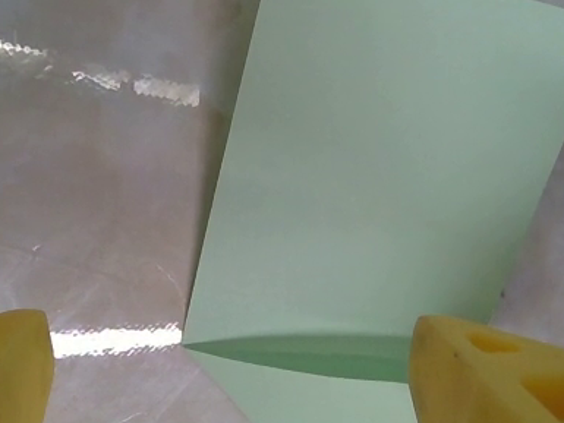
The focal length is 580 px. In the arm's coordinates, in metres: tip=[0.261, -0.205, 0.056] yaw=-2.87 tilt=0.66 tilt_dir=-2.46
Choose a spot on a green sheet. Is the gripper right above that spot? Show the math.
Green sheet: at (386, 141)
Going straight down, the gripper lands at: (118, 250)
Gap right in the picture ≈ 0.070 m
Gap up in the picture ≈ 0.019 m
Picture right, in the arm's axes = (cos(yaw), sin(yaw)) = (cos(-2.87), sin(-2.87)) = (-0.963, -0.268)
Picture up, in the arm's axes = (-sin(yaw), cos(yaw)) = (0.268, -0.963)
Move = gap right × picture right + gap up × picture up = 0.070 × (-0.963, -0.268) + 0.019 × (0.268, -0.963) = (-0.062, -0.037) m
Target = tip + move = (0.261, -0.205) + (-0.062, -0.037) = (0.199, -0.242) m
Length of the move = √((-0.062)² + (-0.037)²) = 0.072 m
Lined up (within 0.02 m)? 0.072 ≥ 0.02, so no
